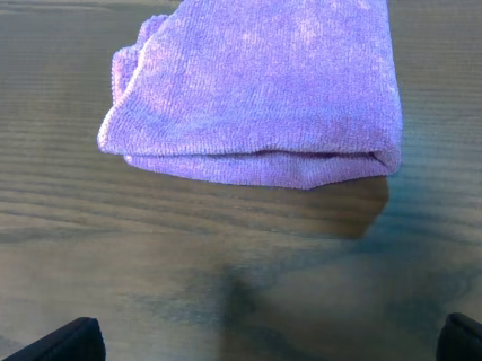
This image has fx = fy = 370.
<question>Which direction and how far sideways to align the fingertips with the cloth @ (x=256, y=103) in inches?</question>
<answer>left 0.1 in</answer>
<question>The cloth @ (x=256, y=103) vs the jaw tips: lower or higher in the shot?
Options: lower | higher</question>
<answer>higher</answer>
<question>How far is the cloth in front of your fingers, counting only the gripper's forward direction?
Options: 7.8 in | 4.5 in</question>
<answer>4.5 in</answer>
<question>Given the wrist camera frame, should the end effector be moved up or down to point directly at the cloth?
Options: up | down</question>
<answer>up</answer>
